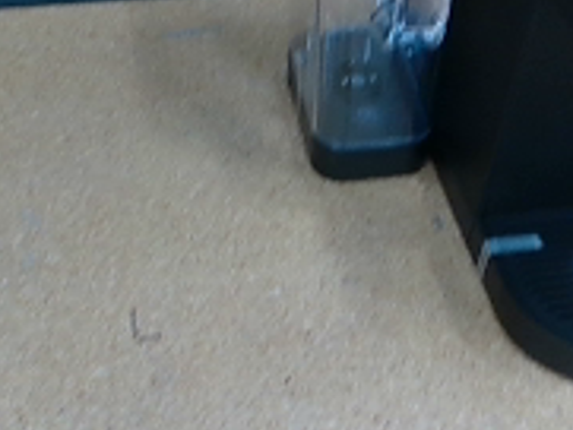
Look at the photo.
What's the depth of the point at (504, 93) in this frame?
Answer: 49.3cm
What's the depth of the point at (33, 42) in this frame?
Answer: 69.3cm
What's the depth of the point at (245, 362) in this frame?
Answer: 52.2cm
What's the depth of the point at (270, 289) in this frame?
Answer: 55.5cm
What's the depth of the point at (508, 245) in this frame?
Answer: 54.5cm
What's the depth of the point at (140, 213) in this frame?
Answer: 59.0cm
